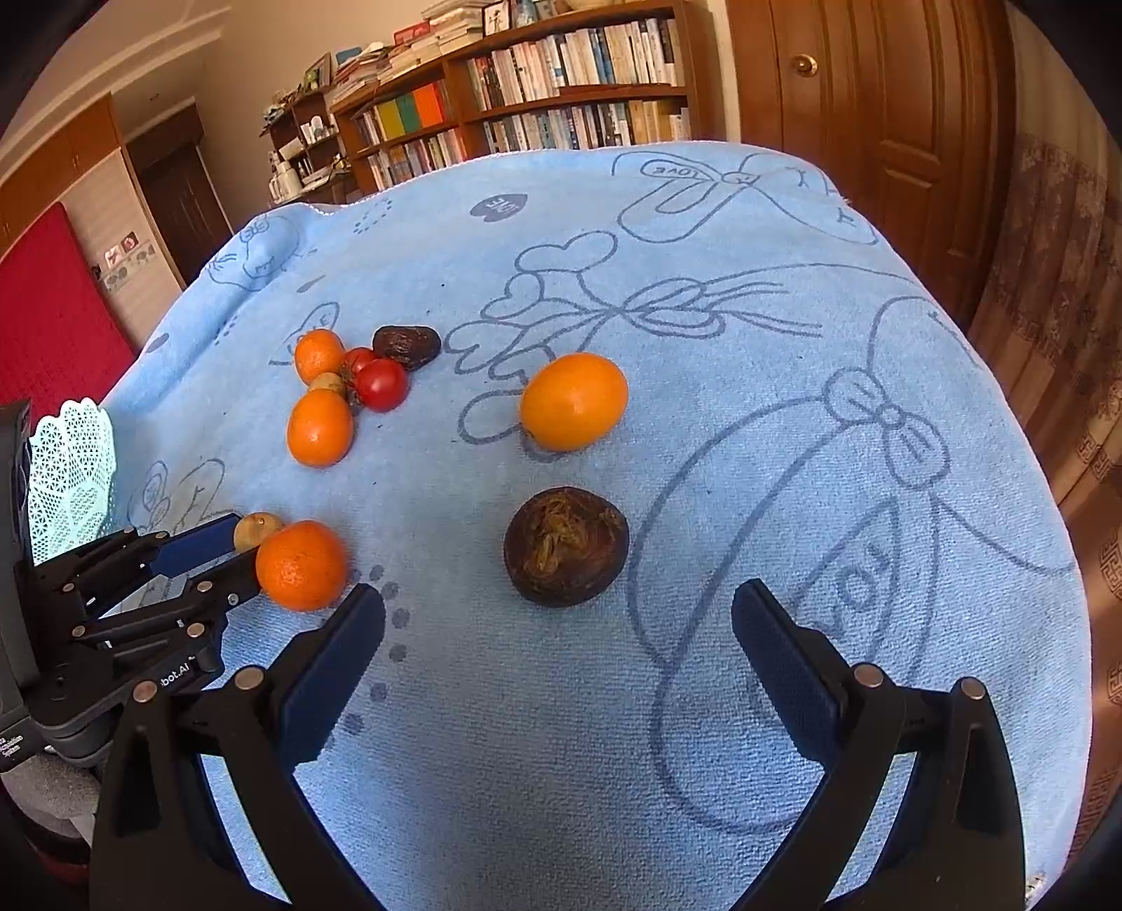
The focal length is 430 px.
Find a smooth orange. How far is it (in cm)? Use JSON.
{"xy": [574, 400], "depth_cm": 16.0}
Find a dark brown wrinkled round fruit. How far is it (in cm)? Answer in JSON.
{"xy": [566, 546], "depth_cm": 12.9}
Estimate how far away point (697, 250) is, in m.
0.27
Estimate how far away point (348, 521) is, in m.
0.18
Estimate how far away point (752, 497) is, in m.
0.15
